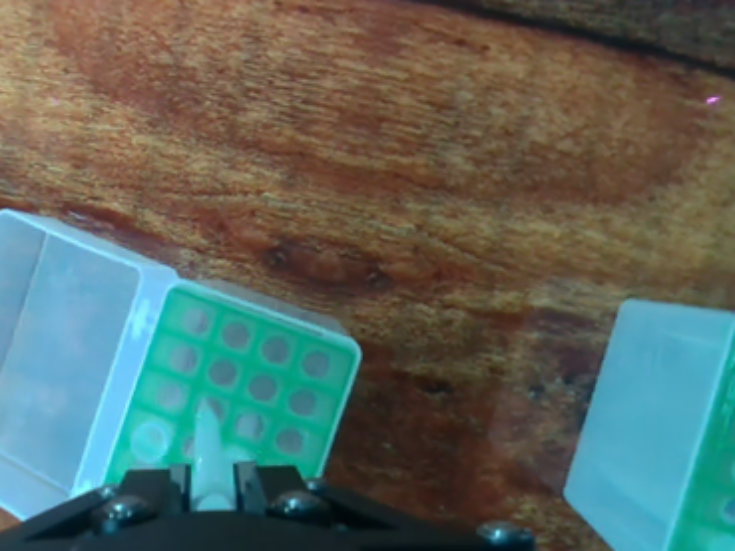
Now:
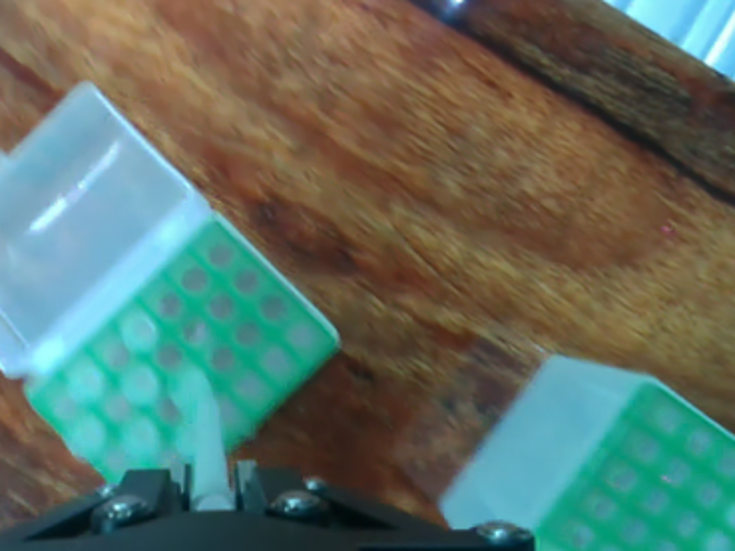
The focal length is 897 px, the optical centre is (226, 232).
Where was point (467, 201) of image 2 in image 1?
[479, 173]
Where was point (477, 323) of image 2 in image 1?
[534, 294]
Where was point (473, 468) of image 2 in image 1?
[583, 446]
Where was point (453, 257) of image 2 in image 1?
[486, 235]
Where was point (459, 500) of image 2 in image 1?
[582, 486]
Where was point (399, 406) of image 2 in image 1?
[483, 405]
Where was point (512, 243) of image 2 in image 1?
[541, 199]
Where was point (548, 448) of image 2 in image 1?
[659, 414]
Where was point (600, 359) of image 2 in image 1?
[672, 286]
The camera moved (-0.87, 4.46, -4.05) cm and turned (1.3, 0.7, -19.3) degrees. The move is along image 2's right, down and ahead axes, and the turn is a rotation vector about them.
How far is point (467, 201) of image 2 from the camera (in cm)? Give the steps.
Same point in image 1: (479, 173)
Lens distortion: small
Without the rotation = (479, 173) rotated by (-1.3, -0.7, 19.3) degrees = (469, 278)
Parallax in y = 278 - 201 = 77 px
Pixels from centre = 278 - 232 = 46 px
Depth = (focal length * move down - pixels from centre * move ahead) / parallax = (897 * 4.46 - 46 * (-4.05)) / 77 = (4000.62 - (-186.3)) / 77 = 4186.92 / 77 = 54.4 cm
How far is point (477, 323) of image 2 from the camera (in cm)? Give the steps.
Same point in image 1: (534, 294)
Lens distortion: small
Without the rotation = (534, 294) rotated by (-1.3, -0.7, 19.3) degrees = (482, 410)
Parallax in y = 410 - 323 = 87 px
Pixels from centre = 410 - 232 = 178 px
Depth = (focal length * move down - pixels from centre * move ahead) / parallax = (897 * 4.46 - 178 * (-4.05)) / 87 = (4000.62 - (-720.9)) / 87 = 4721.52 / 87 = 54.3 cm
